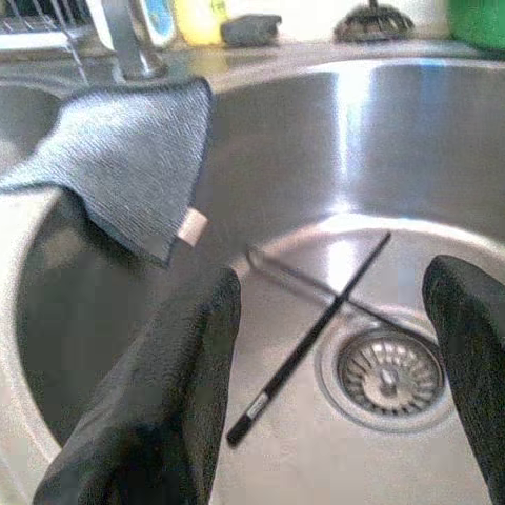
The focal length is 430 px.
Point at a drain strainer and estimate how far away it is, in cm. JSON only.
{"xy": [388, 370], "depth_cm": 34.8}
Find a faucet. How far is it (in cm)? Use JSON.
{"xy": [139, 58], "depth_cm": 31.5}
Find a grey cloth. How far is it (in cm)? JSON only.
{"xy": [126, 147], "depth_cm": 26.9}
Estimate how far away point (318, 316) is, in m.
0.38
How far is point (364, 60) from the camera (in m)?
0.35
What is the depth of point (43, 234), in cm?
20.3
